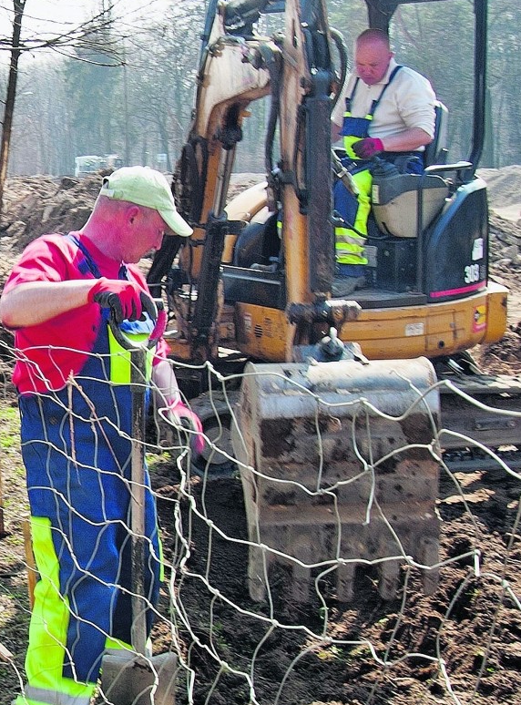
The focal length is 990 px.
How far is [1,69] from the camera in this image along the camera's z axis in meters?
23.5

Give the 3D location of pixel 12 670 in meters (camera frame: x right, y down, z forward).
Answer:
(-1.02, 1.31, 4.06)

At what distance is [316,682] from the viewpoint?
417 centimetres

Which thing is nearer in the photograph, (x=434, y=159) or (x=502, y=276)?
(x=434, y=159)

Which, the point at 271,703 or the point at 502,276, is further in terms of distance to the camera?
the point at 502,276

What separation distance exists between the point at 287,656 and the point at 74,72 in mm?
49560

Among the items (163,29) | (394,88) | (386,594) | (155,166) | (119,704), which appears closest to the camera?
(119,704)

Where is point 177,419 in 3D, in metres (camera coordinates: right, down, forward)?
(-0.30, 0.24, 3.54)

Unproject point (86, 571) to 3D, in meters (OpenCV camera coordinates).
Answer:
(-0.59, 0.74, 3.34)

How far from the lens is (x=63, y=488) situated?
11.1 feet

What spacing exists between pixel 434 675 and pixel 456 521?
5.77ft

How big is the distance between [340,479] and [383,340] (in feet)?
9.17

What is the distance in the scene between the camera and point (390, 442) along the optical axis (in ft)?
12.4

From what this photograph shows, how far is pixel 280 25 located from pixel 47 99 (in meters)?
65.0

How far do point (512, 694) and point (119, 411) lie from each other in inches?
78.1

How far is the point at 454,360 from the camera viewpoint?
7.50m

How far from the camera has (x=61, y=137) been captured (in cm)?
5983

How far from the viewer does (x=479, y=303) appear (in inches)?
274

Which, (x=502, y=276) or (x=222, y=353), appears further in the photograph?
(x=502, y=276)

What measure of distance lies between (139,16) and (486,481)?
665cm

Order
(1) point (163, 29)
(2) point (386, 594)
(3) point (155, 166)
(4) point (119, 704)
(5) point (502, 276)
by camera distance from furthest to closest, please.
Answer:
(3) point (155, 166) > (5) point (502, 276) > (1) point (163, 29) > (2) point (386, 594) > (4) point (119, 704)

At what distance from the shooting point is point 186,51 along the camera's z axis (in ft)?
145

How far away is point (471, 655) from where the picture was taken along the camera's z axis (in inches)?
168
